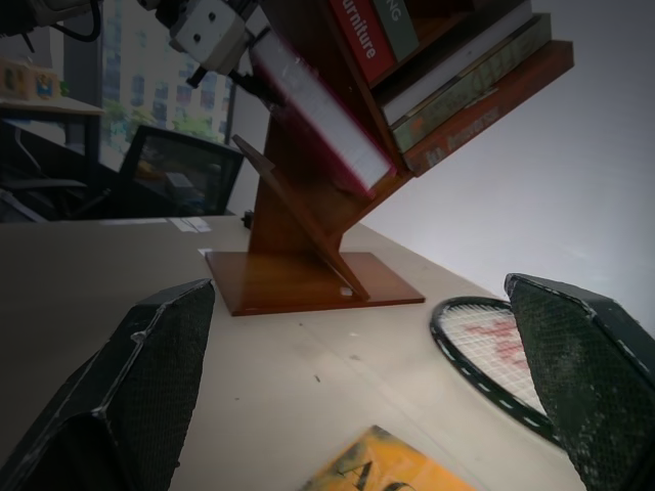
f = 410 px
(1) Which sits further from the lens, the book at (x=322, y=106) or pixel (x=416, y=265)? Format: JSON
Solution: {"value": "pixel (x=416, y=265)"}
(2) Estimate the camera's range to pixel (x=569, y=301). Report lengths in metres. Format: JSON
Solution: {"value_m": 0.076}
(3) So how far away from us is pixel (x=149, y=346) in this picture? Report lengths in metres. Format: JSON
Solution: {"value_m": 0.068}
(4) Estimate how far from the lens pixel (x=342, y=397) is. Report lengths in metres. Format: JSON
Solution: {"value_m": 0.377}
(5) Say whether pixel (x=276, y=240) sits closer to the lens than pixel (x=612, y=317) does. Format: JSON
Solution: {"value": false}
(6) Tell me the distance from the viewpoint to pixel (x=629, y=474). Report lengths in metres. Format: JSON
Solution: {"value_m": 0.063}
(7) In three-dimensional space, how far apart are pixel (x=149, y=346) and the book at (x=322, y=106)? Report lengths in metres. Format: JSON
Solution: {"value_m": 0.357}
